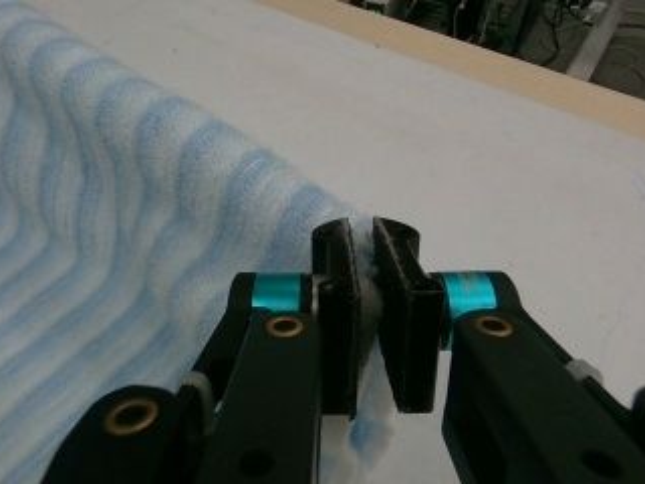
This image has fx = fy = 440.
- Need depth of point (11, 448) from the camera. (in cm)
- Roughly 15.0 centimetres.
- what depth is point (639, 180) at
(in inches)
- Around 8.8 inches.
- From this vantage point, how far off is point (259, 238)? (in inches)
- It's about 5.4 inches away.
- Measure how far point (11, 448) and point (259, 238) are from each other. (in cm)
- Roughly 11.5 centimetres in a straight line.
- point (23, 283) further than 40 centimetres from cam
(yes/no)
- no
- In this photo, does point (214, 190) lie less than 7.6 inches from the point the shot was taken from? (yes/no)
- yes
